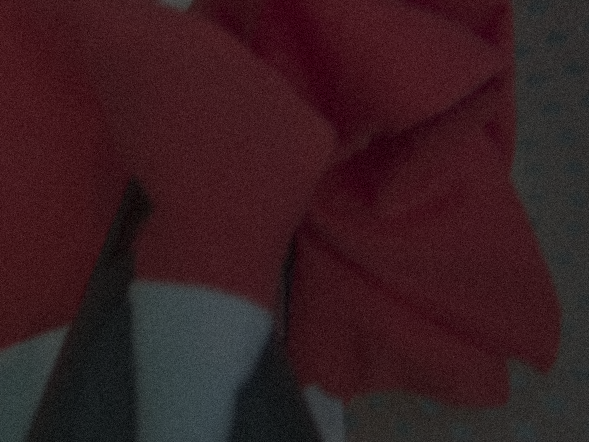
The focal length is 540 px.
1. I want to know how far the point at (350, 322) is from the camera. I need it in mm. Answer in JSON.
{"result_mm": 150}
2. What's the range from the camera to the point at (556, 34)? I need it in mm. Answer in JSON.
{"result_mm": 186}
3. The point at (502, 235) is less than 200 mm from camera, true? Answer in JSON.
{"result": true}
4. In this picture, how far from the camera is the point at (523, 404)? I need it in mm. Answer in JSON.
{"result_mm": 183}
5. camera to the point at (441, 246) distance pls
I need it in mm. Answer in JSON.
{"result_mm": 143}
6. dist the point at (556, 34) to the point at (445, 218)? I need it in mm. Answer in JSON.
{"result_mm": 89}
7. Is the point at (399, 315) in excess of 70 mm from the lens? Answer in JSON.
{"result": true}
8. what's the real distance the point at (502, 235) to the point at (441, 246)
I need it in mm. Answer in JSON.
{"result_mm": 19}
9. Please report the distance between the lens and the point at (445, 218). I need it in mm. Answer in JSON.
{"result_mm": 141}
